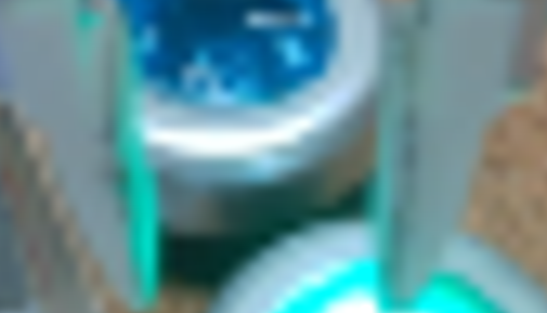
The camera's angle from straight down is 38°.
